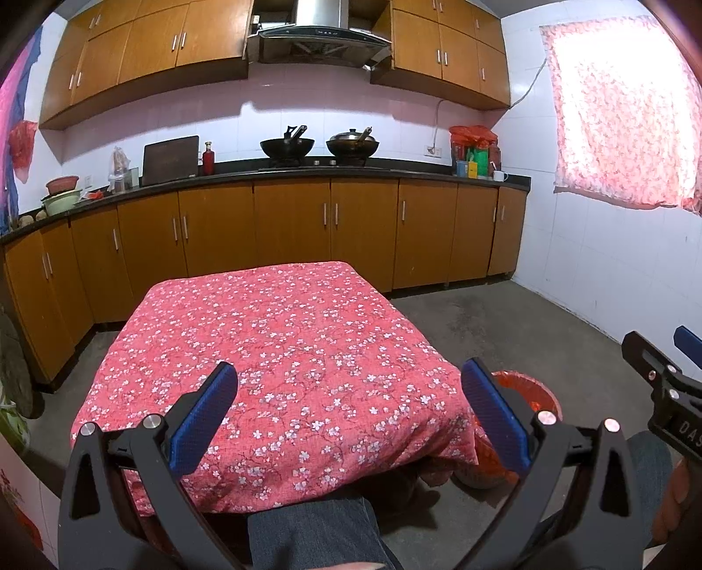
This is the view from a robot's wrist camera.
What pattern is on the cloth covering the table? Small white flowers
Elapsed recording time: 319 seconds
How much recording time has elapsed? 319 seconds
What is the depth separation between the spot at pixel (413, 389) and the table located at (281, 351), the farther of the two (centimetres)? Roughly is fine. My estimate is 7 cm.
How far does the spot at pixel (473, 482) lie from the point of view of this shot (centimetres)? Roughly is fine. Approximately 54 cm.
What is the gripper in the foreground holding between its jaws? The gripper isn't holding anything.
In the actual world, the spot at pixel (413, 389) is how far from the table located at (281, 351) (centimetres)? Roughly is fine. Somewhere around 20 cm.
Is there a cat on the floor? No, there is no cat on the floor.
